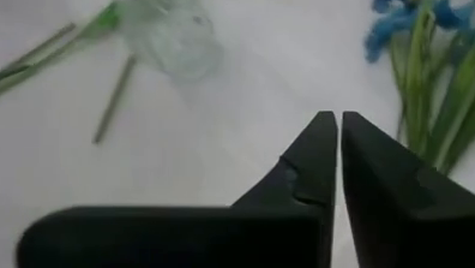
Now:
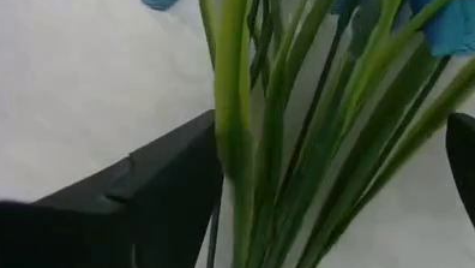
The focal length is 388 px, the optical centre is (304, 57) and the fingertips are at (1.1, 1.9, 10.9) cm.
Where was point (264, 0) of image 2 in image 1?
[424, 43]
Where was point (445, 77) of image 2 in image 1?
out of view
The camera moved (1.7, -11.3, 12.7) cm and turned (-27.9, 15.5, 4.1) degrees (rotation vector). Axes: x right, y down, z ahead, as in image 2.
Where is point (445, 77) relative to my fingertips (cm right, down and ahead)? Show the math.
Same point in image 1: out of view, so can't triangulate
Depth by eye ≈ 11.4 cm
Right of the camera = (x - centre x) * depth / focal length = (445 - 304) * 11.4 / 388 = 4.1 cm
Down from the camera = (y - centre y) * depth / focal length = (77 - 57) * 11.4 / 388 = 0.6 cm
From the fingertips = (right, down, depth) - fingertips = (4.1, 0.6, 11.4) - (1.1, 1.9, 10.9) = (3.0, -1.3, 0.5) cm
If I closed now, would that point be between the fingertips? maybe
